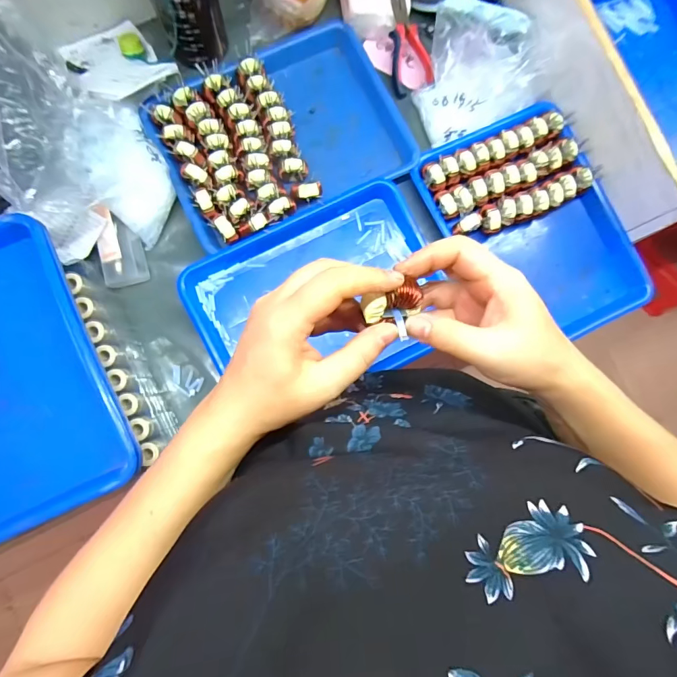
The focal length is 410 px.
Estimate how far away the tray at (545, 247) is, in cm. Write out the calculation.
Edge pixels: (477, 131), (588, 332)
True size ≈ 33.9 cm
Size in the image = √((588 − 477)² + (332 − 131)²) = 230 px
Depth = focal length × true size ÷ size in the image = 410 × 33.9 ÷ 230 = 60.4 cm
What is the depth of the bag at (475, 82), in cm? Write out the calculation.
Edge pixels: (443, 0), (443, 144)
True size ≈ 20.4 cm
Size in the image = 144 − 0 = 144 px
Depth = focal length × true size ÷ size in the image = 410 × 20.4 ÷ 144 = 58.1 cm
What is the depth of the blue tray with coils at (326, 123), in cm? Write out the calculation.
Edge pixels: (171, 181), (385, 88)
True size ≈ 33.0 cm
Size in the image = √((385 − 171)² + (181 − 88)²) = 233 px
Depth = focal length × true size ÷ size in the image = 410 × 33.0 ÷ 233 = 58.1 cm
